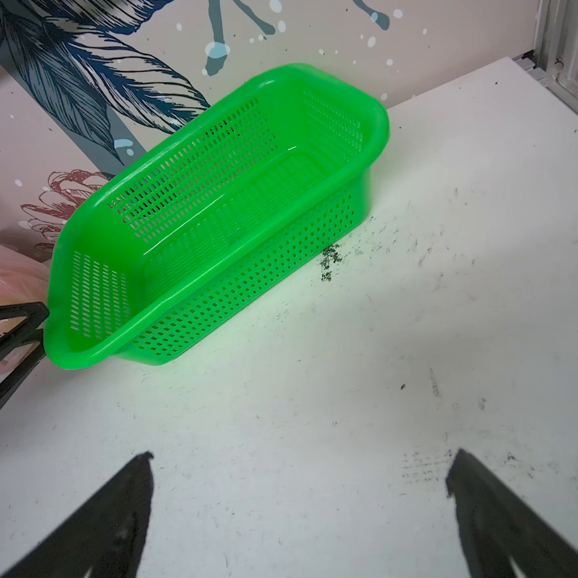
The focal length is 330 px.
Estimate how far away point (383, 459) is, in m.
0.237
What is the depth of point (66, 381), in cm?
40.8
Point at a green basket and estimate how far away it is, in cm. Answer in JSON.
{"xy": [248, 191], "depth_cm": 47.4}
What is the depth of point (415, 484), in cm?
22.2
